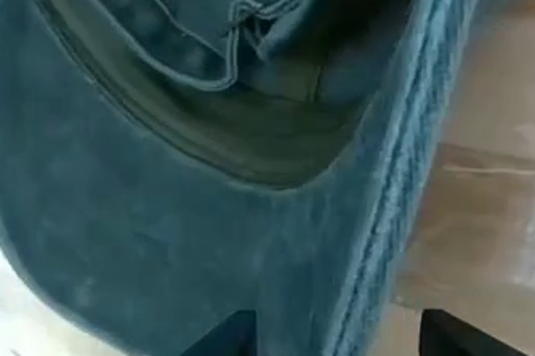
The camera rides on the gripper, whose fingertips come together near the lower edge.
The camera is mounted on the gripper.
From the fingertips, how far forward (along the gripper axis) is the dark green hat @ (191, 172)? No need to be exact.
7 centimetres.

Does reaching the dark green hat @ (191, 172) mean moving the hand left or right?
Left.

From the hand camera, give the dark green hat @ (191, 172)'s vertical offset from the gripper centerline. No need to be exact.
2 centimetres up.

